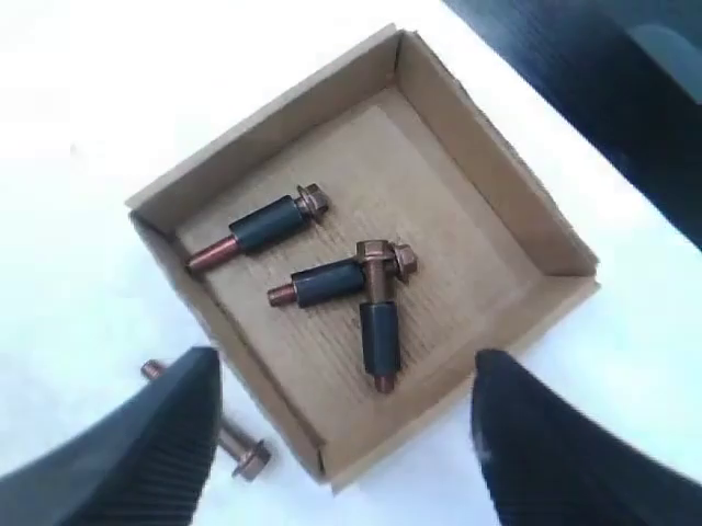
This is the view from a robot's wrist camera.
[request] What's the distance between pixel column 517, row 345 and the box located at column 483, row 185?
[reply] roughly 8.7cm
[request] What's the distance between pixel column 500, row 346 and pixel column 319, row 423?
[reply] roughly 9.7cm
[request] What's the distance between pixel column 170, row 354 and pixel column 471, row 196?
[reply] roughly 17.6cm
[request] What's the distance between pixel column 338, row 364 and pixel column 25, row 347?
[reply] roughly 15.3cm
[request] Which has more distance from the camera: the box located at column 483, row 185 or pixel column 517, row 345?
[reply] the box located at column 483, row 185
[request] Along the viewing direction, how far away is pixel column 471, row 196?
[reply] roughly 29.2cm
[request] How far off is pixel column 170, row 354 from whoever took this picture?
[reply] roughly 27.0cm
